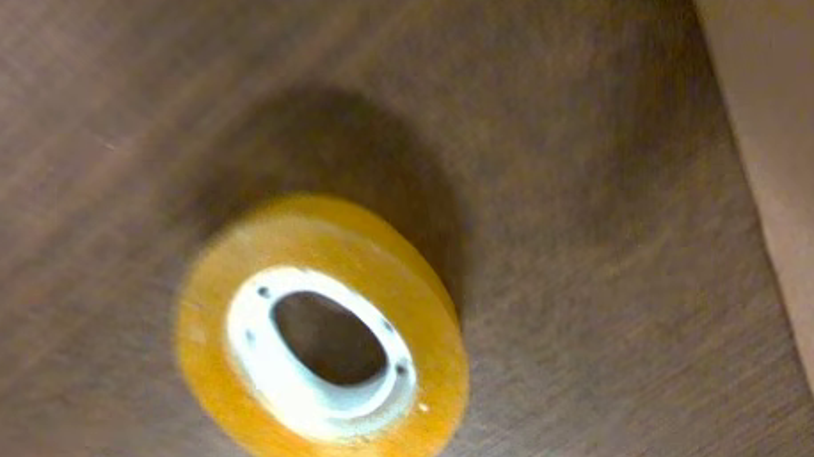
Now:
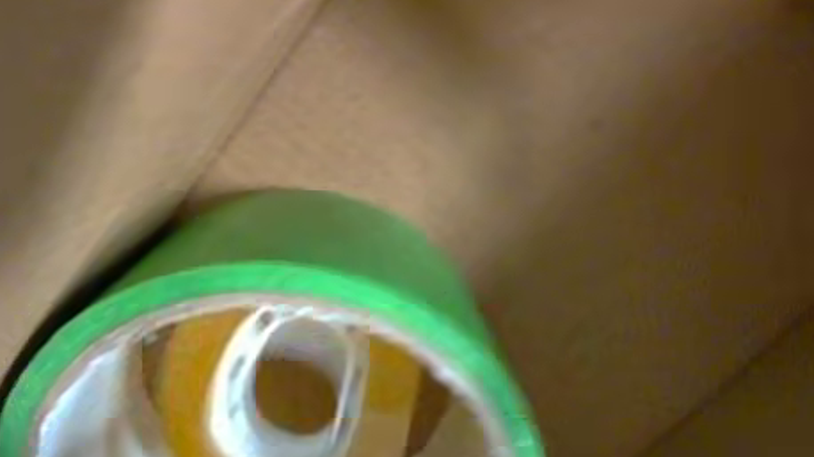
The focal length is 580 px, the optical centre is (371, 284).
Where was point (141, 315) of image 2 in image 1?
moved
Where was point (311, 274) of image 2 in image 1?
moved
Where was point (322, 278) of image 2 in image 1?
moved
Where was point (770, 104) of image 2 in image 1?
out of view
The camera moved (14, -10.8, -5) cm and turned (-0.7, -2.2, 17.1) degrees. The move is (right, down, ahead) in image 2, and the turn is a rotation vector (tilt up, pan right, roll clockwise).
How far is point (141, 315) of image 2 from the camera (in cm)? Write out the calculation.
Same point in image 1: it moved, so can't triangulate
Estimated depth ≈ 8.2 cm
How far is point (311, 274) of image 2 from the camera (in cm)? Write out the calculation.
Same point in image 1: it moved, so can't triangulate
Estimated depth ≈ 8.0 cm
